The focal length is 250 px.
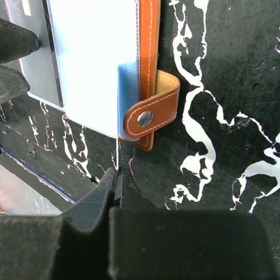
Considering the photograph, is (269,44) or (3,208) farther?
(3,208)

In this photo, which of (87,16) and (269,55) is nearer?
(269,55)

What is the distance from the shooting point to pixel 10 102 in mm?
318

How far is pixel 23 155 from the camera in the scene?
1.291ft

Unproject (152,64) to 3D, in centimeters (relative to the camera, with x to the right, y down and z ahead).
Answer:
(0.7, -4.3, 14.3)

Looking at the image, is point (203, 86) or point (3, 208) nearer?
point (203, 86)

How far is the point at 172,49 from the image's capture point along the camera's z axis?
14.0 centimetres

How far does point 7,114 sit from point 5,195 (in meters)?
0.37

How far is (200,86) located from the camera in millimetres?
140

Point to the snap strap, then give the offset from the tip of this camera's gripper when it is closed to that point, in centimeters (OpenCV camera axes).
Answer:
(150, 117), offset (1.9, -3.2, -0.6)

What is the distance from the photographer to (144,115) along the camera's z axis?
139 mm

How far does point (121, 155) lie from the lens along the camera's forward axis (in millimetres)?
219

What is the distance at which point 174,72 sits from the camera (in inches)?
5.74

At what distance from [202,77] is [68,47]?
0.10 metres

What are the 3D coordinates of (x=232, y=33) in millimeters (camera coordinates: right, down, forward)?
(42, -48, 117)

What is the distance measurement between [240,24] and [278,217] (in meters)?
0.11

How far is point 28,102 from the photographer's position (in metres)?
0.28

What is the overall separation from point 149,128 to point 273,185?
0.249 feet
